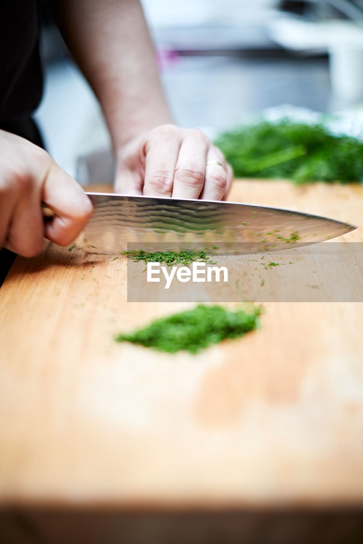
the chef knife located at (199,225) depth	41.0 centimetres
